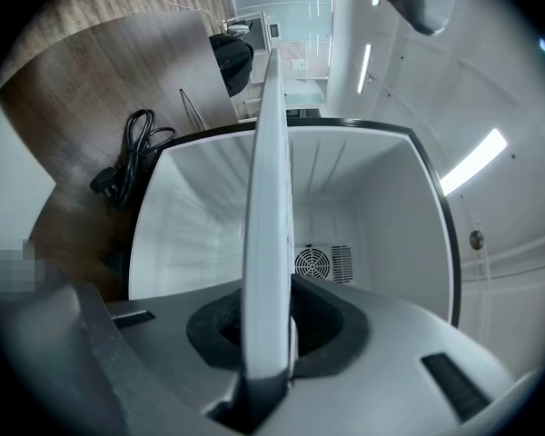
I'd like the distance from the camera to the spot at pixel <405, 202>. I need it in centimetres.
16.5 cm.
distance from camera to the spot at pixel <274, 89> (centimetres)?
9.9 cm.
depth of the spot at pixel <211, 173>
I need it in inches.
8.7 in.
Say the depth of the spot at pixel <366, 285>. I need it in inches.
9.9 in.
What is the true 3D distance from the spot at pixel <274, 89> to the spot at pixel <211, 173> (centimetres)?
16.9 cm.
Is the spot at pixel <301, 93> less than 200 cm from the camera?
Nope.
